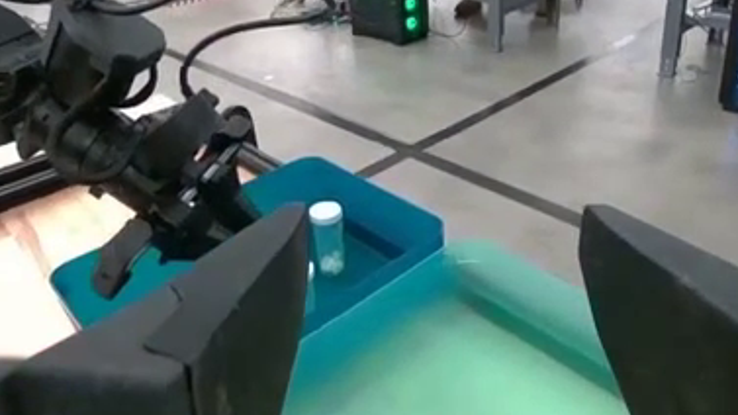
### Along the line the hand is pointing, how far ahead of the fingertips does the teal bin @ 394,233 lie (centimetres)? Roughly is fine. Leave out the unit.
38

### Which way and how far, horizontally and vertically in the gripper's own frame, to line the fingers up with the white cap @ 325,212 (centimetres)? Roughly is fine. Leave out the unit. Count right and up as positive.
[-6, -19]

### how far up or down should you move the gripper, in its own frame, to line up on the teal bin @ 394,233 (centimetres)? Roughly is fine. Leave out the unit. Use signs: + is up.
-22

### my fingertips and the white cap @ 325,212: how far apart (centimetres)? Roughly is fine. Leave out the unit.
43

